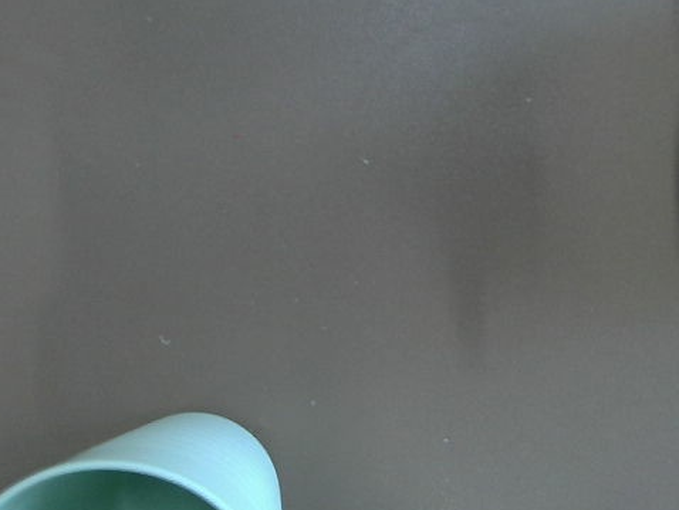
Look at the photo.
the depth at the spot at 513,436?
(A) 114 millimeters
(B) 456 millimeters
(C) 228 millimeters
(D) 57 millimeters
C
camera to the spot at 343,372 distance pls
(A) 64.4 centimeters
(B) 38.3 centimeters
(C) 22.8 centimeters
C
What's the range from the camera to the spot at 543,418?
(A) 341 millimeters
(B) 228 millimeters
B
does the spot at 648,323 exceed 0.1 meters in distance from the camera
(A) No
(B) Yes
B
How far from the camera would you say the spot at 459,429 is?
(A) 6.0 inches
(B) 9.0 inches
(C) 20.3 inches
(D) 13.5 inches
B
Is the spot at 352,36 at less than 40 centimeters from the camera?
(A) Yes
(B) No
A
